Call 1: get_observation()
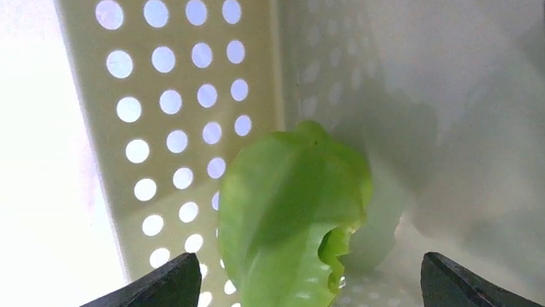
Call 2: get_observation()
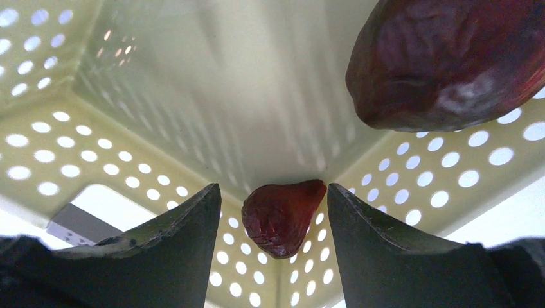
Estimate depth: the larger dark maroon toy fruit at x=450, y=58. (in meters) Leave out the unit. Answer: 0.098
